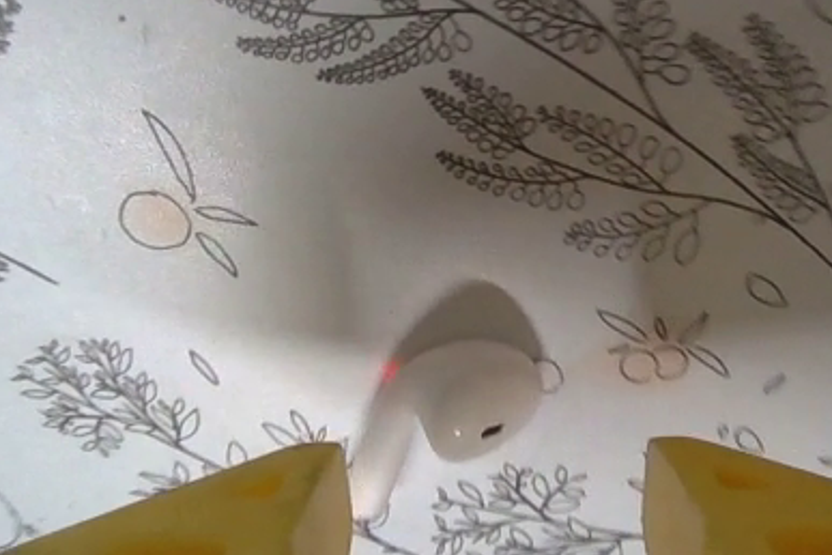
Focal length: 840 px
Question: Ignoring left-right and up-down, how far ahead of the fingers along the gripper's pointing direction is the white earbud located at (478, 396)? Use a full sentence.
Answer: Ignoring sideways offset, the white earbud located at (478, 396) is ahead of the fingertips along the gripper's pointing direction by 0.017 m.

Question: Sideways distance, fingertips to the white earbud located at (478, 396)? Use a full sentence.
Answer: With respect to the gripper tips, the lateral displacement of the white earbud located at (478, 396) is 0.002 m left.

